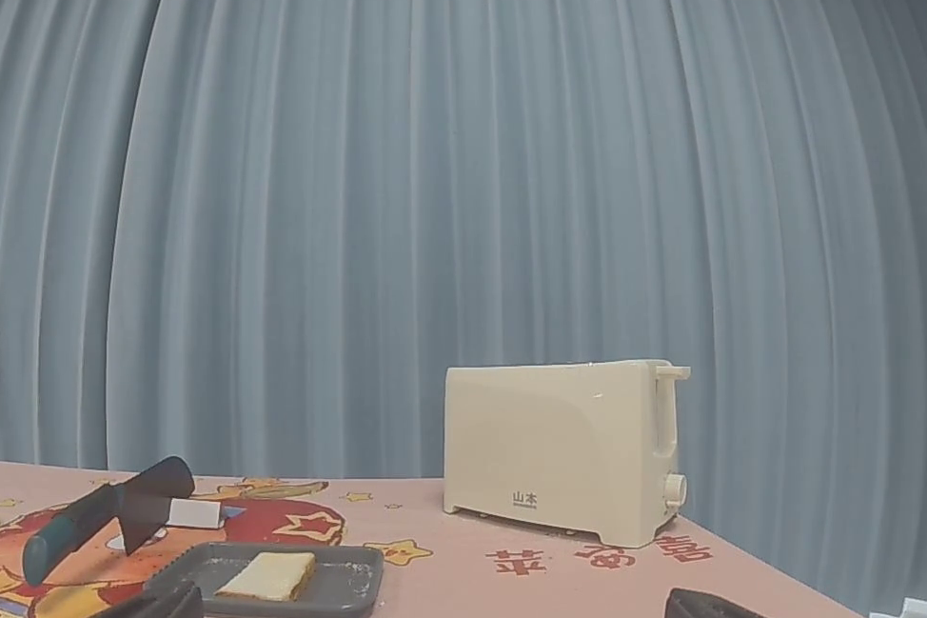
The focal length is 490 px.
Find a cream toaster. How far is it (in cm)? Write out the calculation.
Location: (542, 445)
Opposite edges: (564, 529), (567, 365)
Size in the image = √((567 - 564)² + (529 - 365)²) = 164 px
True size ≈ 14.9 cm
Depth = focal length · true size / size in the image = 490 · 14.9 / 164 = 44.5 cm
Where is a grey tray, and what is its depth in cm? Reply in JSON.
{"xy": [326, 597], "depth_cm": 31.0}
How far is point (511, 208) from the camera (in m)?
1.231
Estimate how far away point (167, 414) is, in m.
1.209
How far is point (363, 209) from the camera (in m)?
1.228
